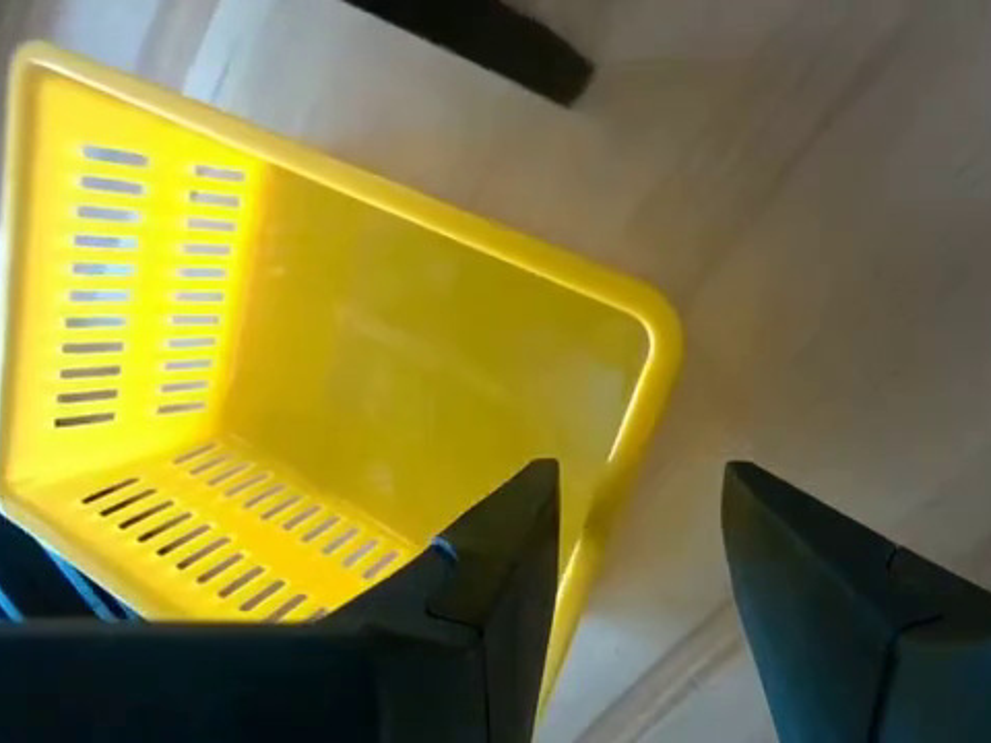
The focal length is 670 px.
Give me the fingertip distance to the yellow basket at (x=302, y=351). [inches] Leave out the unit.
4.9
